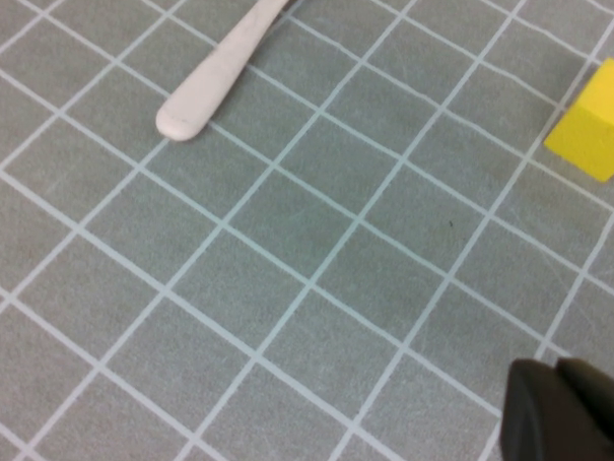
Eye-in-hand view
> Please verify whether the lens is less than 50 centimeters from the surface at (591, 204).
Yes
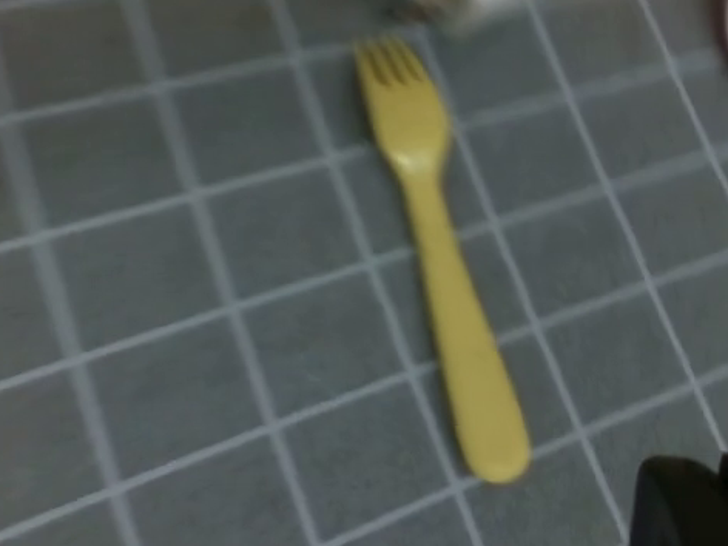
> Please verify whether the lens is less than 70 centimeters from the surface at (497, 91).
Yes
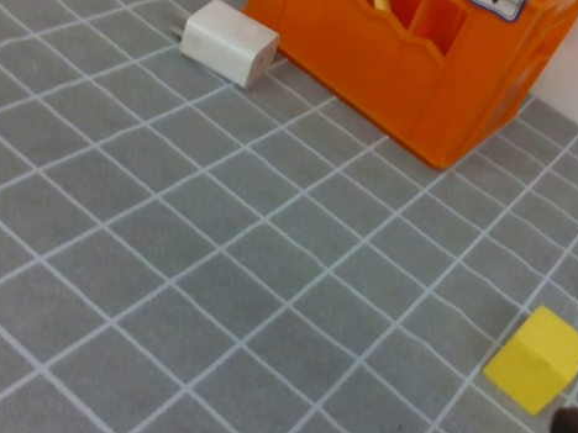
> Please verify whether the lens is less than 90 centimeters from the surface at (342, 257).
Yes
